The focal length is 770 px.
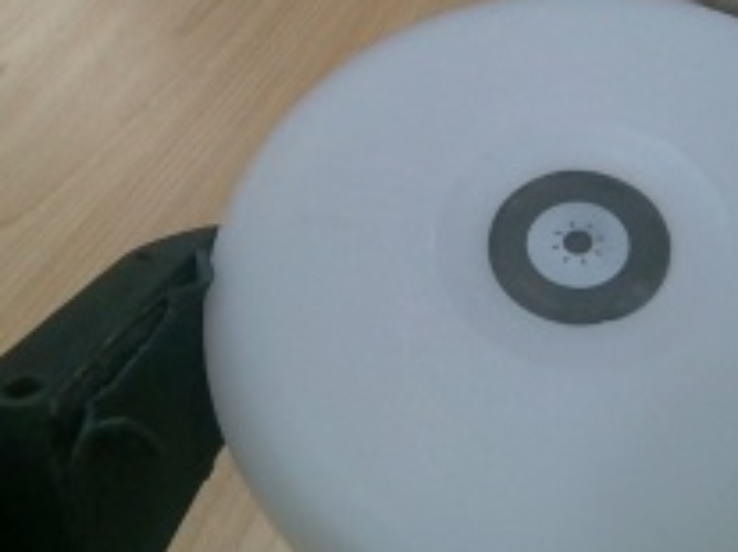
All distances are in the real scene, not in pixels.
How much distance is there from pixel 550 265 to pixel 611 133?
1.8cm

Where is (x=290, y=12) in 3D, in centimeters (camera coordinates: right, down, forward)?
(-2.8, -9.7, 28.4)

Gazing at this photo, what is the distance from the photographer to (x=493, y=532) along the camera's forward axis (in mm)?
61

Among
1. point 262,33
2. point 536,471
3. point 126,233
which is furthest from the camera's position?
point 262,33

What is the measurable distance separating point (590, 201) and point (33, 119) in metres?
0.247

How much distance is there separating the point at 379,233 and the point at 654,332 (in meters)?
0.028

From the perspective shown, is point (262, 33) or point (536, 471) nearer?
point (536, 471)

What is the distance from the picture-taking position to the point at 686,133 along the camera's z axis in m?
0.077

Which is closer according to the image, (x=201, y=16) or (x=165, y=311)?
(x=165, y=311)

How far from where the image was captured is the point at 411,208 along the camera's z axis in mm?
77

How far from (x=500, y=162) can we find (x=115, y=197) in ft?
0.646

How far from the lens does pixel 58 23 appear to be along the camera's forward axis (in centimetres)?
30.2

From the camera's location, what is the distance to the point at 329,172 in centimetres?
8.2

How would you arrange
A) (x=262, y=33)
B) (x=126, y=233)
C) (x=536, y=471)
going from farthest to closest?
(x=262, y=33) > (x=126, y=233) > (x=536, y=471)

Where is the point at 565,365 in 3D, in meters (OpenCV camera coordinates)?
(0.017, 0.008, 0.067)

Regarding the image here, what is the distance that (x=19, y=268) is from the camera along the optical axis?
0.245 meters

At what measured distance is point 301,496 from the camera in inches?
2.70

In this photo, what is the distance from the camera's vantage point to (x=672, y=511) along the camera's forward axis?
0.059 metres

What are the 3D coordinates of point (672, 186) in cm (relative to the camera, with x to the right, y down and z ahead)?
(3.0, -0.9, 7.4)

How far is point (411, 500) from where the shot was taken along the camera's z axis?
0.210 ft

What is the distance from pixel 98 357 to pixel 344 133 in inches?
1.32

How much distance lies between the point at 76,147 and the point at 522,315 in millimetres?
230

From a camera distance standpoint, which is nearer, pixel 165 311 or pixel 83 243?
pixel 165 311
